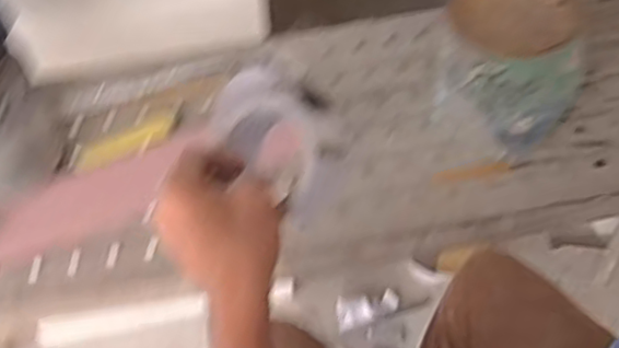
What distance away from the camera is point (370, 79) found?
3.605 feet

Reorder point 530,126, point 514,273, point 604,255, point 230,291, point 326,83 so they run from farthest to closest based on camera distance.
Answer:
1. point 604,255
2. point 326,83
3. point 530,126
4. point 514,273
5. point 230,291

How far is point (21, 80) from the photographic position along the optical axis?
1040 millimetres

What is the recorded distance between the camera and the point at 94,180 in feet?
3.40

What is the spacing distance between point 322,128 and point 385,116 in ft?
1.68

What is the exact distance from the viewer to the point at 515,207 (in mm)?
971

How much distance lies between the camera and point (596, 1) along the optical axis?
3.866ft

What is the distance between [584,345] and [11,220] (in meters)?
0.73

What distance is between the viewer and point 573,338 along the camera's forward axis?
2.478 feet

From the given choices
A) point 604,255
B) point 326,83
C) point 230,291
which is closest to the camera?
point 230,291

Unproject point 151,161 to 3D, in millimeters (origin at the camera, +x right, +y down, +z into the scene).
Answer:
(-235, -19, 1059)

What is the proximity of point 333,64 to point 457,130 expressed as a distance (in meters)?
0.22

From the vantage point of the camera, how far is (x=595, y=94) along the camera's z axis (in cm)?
105.4

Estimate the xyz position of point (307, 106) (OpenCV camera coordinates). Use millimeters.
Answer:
(-1, -54, 576)

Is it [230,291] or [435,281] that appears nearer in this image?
[230,291]

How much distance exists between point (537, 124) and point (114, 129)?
0.61 meters

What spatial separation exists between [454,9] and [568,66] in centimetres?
14.9

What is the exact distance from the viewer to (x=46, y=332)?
6.958 feet

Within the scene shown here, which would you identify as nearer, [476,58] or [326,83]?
[476,58]

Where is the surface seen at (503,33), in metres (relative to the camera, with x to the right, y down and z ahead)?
(0.231, -0.168, 0.868)

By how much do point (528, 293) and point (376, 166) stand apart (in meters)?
0.28

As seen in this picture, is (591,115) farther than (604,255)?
No

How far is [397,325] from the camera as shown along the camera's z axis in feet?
7.47
